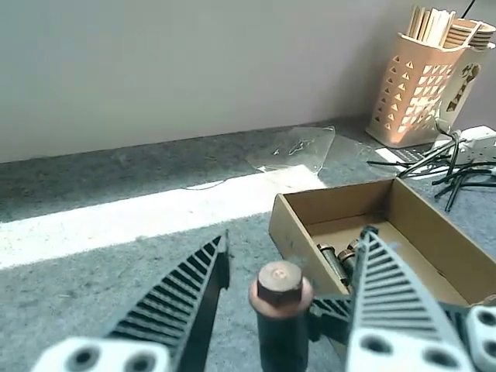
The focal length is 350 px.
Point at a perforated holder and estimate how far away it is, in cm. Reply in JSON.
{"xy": [418, 86], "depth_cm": 50.2}
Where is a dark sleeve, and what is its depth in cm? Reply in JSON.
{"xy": [283, 341], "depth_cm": 11.5}
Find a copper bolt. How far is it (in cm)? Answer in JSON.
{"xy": [279, 284], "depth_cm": 10.7}
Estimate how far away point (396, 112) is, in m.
0.535
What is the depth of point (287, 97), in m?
0.549
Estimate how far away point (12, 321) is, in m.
0.254
